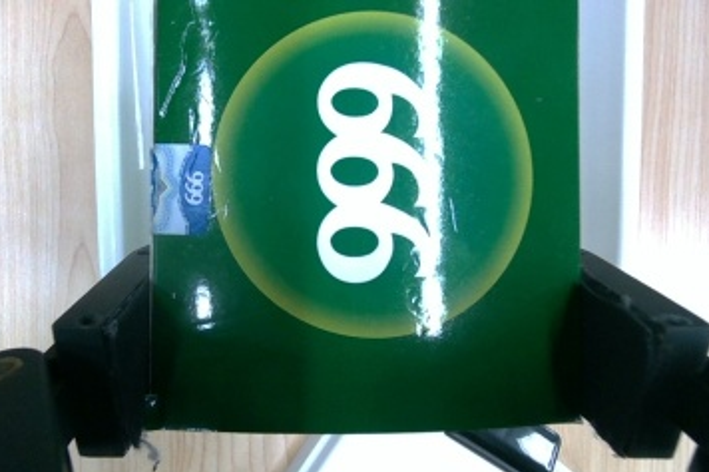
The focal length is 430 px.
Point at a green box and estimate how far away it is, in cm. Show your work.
Position in the image: (365, 152)
Opposite edges: (156, 216), (576, 216)
Span in pixels = 576 - 156 = 420 px
Physical span ≈ 7.5 cm
Distance from the camera = focal length × physical span / span in pixels = 430 × 7.5 / 420 = 7.7 cm
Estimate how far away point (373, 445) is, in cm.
27.6
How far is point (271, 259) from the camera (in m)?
0.08
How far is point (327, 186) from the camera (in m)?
0.08
